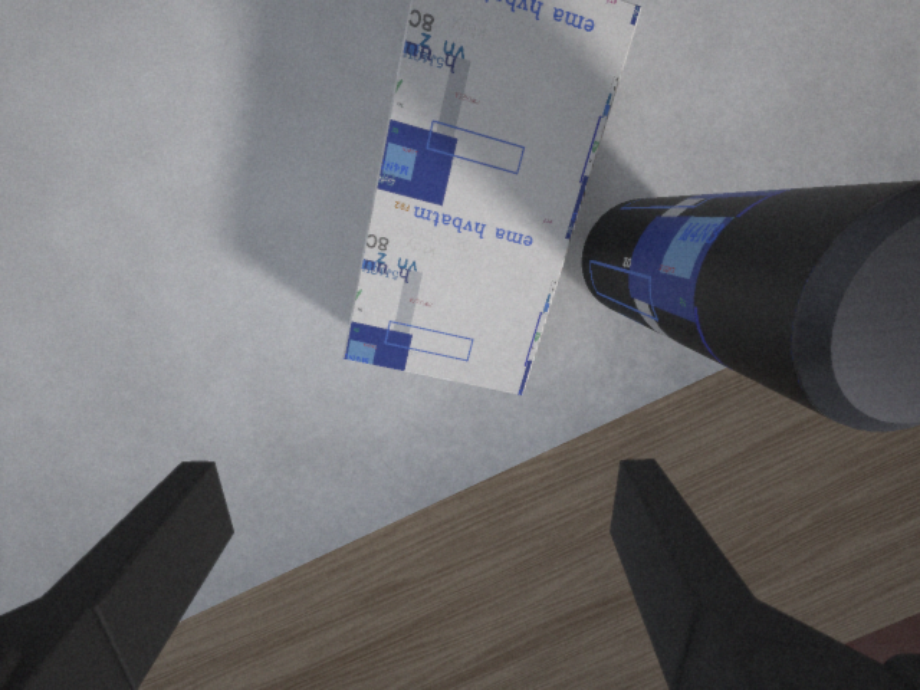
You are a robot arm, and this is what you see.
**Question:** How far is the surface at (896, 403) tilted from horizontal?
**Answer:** roughly 0 degrees

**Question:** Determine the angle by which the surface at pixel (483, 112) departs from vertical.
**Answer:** roughly 90 degrees

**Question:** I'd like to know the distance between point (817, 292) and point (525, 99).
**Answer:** roughly 4.3 inches

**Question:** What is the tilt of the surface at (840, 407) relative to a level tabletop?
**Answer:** roughly 45 degrees

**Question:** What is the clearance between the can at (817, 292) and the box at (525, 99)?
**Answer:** roughly 0.8 inches

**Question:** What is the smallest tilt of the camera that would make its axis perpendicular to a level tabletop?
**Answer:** roughly 17 degrees

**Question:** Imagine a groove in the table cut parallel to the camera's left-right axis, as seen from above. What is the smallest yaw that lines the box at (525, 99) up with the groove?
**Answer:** roughly 76 degrees

